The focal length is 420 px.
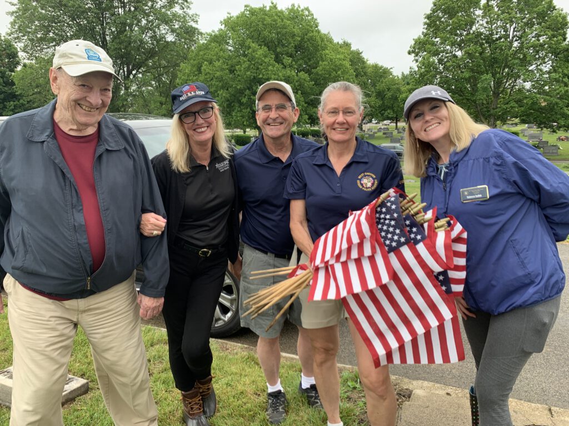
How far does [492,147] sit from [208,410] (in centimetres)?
244

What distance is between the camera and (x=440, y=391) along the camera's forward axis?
2949 mm

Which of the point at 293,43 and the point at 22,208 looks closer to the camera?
the point at 22,208

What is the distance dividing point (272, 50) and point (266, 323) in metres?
29.6

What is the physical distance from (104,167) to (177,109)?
69 centimetres

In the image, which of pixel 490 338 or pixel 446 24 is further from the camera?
pixel 446 24

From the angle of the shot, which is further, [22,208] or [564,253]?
[564,253]

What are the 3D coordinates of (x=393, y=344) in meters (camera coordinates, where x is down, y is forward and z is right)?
(0.65, 2.06, 0.53)

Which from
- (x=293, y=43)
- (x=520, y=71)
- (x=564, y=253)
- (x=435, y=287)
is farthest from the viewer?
(x=293, y=43)

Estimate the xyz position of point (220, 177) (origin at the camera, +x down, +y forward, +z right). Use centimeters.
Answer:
(-24, 279, -42)

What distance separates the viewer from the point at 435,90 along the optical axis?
222 centimetres

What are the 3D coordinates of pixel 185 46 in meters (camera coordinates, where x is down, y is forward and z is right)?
(-13.15, 33.03, -7.81)

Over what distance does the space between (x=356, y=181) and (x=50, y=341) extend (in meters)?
1.87

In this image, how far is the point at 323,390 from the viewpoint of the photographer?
2.61 metres

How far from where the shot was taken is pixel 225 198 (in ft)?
9.07

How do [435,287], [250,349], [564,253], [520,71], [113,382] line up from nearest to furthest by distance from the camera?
[435,287]
[113,382]
[250,349]
[564,253]
[520,71]

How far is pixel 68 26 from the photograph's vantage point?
29484mm

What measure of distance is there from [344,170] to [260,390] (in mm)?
1772

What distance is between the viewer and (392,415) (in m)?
2.28

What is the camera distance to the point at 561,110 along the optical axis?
77.5ft

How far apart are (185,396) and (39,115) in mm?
1977

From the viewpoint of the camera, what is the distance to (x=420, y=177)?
7.76 ft

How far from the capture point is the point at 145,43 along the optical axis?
1206 inches
